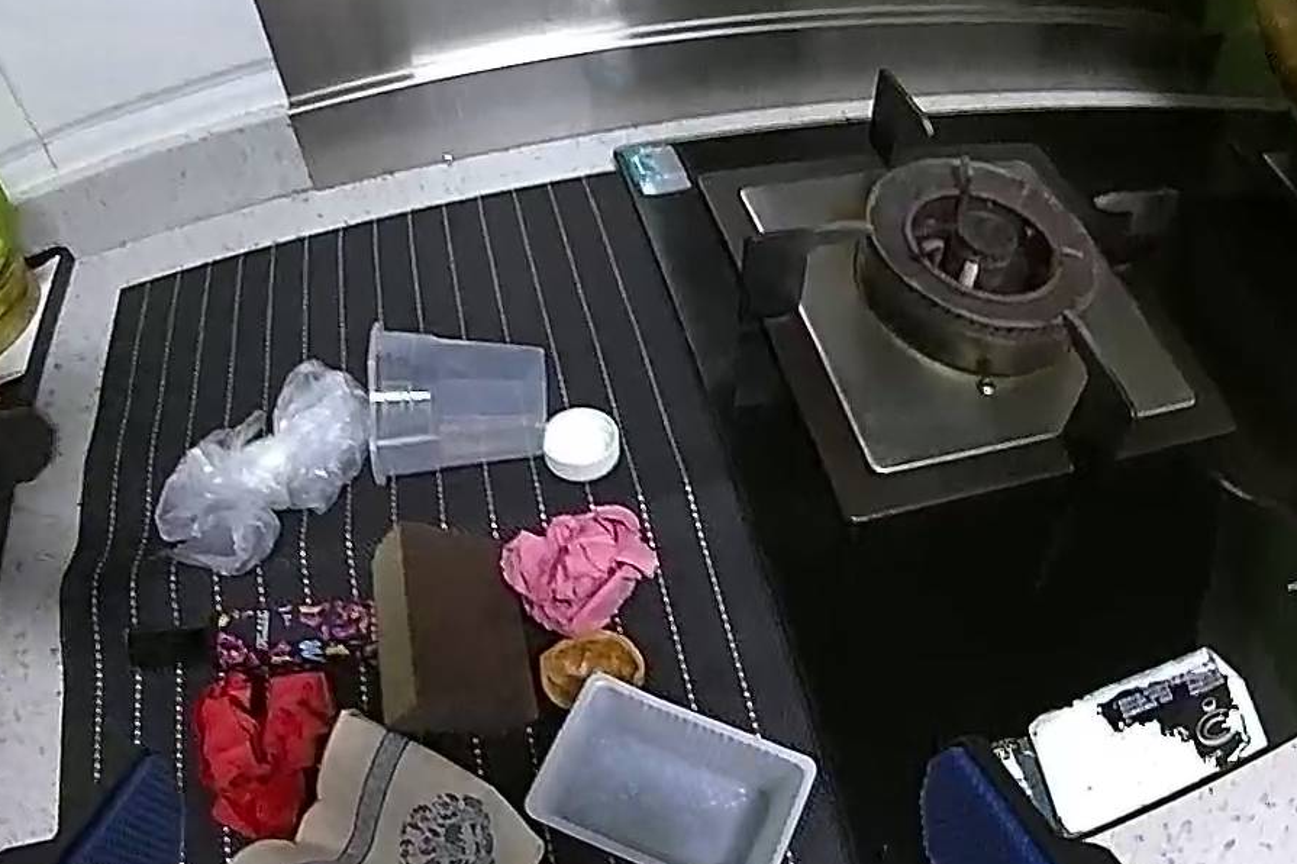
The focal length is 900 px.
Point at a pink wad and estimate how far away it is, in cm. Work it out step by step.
Pixel: (583, 567)
Opposite edges: (521, 601), (641, 537)
Apparent size = sqrt((641 - 521)**2 + (601 - 537)**2) = 136 px
Physical size ~ 4.9 cm
Distance = focal length * physical size / apparent size = 900 * 4.9 / 136 = 32.4 cm
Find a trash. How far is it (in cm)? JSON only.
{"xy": [220, 509], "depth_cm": 35.4}
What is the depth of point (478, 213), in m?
0.478
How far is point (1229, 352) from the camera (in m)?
0.367
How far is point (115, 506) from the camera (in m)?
0.397
